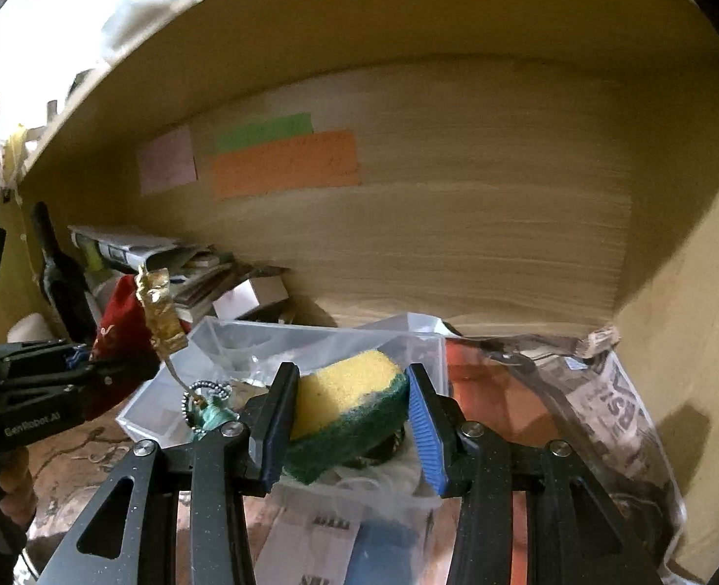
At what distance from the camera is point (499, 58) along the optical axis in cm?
20.5

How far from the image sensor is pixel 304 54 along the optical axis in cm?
18.9

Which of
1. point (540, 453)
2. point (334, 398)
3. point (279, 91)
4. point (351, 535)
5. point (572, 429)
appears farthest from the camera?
point (279, 91)

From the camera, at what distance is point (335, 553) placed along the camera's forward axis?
15.3 cm

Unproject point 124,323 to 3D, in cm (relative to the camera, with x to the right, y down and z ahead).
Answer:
(-14.1, 1.8, 14.1)

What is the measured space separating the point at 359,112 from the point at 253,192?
16.7 centimetres

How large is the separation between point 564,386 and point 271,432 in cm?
32.7

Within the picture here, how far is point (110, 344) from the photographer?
13.4cm

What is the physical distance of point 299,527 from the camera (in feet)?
0.566

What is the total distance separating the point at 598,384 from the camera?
0.848 feet

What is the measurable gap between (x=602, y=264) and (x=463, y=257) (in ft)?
0.568

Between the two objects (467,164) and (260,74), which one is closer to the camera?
(260,74)

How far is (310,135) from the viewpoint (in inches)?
11.84

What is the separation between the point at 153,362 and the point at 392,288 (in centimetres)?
27.1

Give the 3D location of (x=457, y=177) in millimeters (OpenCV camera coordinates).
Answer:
(100, -116, 281)

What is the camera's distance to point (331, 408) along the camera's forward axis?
0.102m

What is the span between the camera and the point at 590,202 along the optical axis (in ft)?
0.791

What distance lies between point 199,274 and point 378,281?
8.76 inches

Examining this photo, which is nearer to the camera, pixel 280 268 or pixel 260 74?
pixel 260 74

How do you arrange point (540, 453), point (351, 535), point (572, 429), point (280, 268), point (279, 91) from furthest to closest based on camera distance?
point (280, 268), point (279, 91), point (572, 429), point (351, 535), point (540, 453)

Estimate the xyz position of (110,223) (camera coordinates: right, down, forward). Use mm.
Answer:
(-460, -133, 409)

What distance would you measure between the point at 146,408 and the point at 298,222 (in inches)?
10.47

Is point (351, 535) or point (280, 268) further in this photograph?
point (280, 268)
